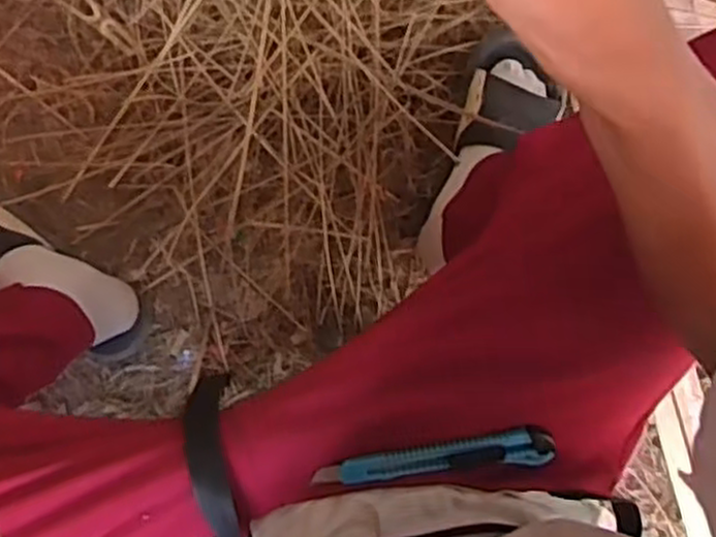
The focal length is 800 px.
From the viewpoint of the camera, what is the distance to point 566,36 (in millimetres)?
266

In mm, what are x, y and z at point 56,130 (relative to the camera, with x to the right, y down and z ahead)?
(-328, -150, 861)

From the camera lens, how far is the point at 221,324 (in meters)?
0.884

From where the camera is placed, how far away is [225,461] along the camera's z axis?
51.3 cm

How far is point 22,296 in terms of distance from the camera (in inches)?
29.16

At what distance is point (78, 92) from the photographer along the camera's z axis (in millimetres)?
831

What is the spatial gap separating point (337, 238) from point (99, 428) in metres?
0.391

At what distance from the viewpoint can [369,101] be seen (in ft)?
2.714

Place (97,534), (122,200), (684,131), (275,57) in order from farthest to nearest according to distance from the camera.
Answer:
1. (122,200)
2. (275,57)
3. (97,534)
4. (684,131)

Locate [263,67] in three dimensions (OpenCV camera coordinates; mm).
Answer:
(-95, -202, 800)

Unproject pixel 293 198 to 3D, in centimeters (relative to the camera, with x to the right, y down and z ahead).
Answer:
(-6.8, -7.4, 84.8)

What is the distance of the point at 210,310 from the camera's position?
0.879 metres

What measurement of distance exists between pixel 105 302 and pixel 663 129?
2.133 ft

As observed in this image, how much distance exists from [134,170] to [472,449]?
51.0 centimetres

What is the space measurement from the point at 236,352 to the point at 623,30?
68.6cm

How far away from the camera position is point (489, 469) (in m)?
0.544

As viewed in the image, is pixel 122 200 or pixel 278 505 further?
pixel 122 200

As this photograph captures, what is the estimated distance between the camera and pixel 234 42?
0.798 metres

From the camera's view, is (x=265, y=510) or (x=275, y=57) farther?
(x=275, y=57)

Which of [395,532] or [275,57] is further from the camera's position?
[275,57]

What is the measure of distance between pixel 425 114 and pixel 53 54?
40.3 centimetres

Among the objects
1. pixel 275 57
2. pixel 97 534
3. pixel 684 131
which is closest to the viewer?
pixel 684 131

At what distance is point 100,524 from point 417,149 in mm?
514
